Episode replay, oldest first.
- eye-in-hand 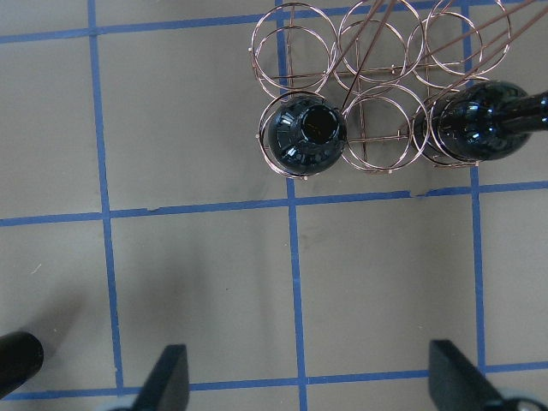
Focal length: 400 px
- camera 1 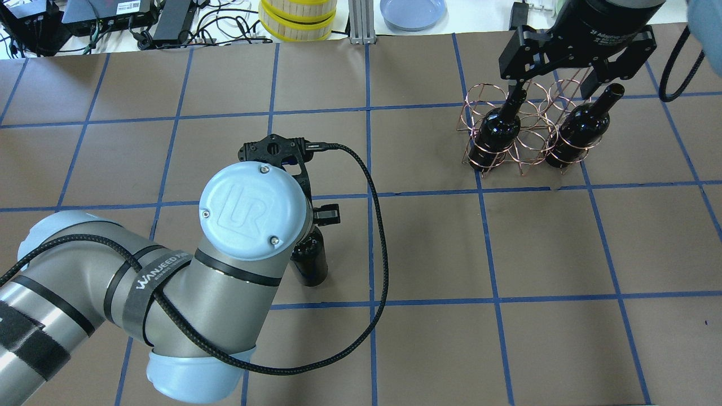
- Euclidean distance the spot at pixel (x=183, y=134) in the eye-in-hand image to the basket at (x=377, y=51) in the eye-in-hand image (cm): 27.3
